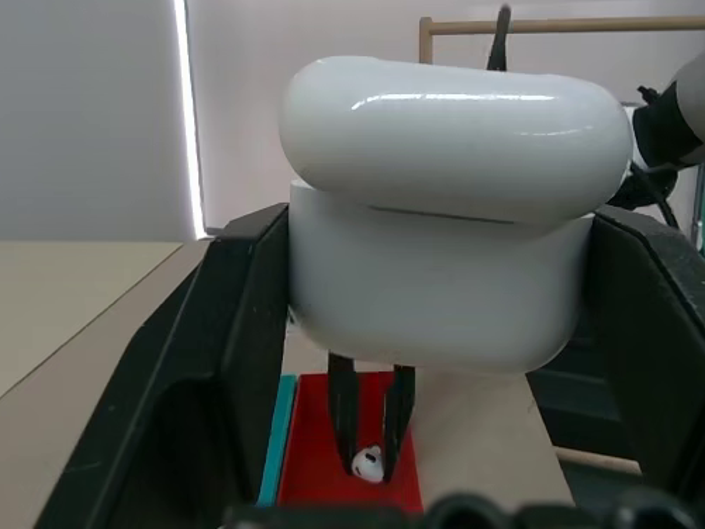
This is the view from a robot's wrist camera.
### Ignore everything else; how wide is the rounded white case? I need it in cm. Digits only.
5.0

